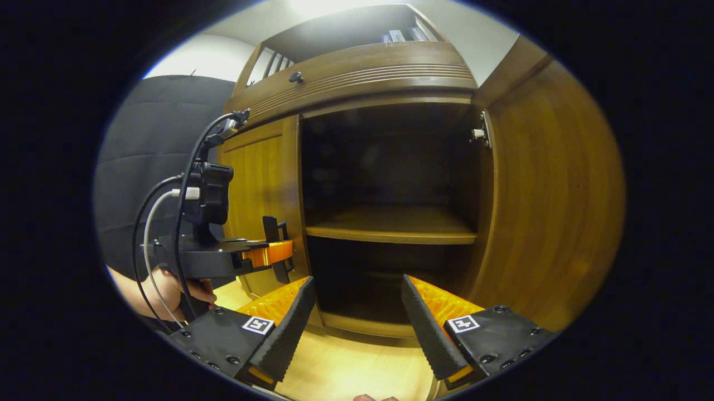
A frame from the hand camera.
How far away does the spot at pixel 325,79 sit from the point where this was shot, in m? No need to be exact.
0.22 m, roughly.
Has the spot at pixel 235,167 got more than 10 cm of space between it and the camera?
yes
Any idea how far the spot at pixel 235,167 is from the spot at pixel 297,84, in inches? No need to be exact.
approx 9 in
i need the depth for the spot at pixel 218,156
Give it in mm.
The spot at pixel 218,156 sits about 321 mm away.
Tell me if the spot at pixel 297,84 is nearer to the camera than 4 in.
no
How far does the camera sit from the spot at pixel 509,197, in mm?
About 131 mm from the camera.
